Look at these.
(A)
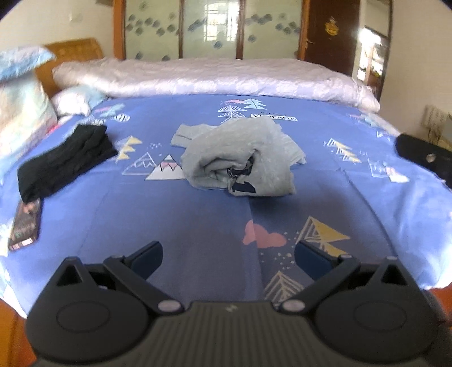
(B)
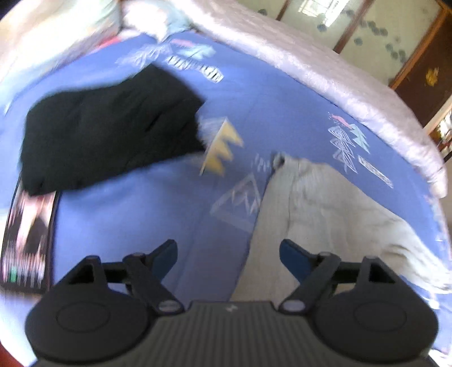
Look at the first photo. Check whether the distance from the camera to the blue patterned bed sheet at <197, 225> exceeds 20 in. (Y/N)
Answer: N
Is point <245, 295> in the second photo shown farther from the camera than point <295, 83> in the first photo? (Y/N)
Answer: N
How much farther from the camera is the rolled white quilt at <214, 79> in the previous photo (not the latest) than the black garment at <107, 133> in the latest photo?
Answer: 25.9 in
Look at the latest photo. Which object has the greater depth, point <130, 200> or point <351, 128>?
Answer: point <351, 128>
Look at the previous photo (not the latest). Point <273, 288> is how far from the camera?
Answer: 8.7 in
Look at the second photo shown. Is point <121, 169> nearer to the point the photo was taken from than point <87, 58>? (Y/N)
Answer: Y
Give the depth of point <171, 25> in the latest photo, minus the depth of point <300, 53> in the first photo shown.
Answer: -48.3 in
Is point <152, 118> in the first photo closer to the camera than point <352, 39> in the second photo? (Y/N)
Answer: Y
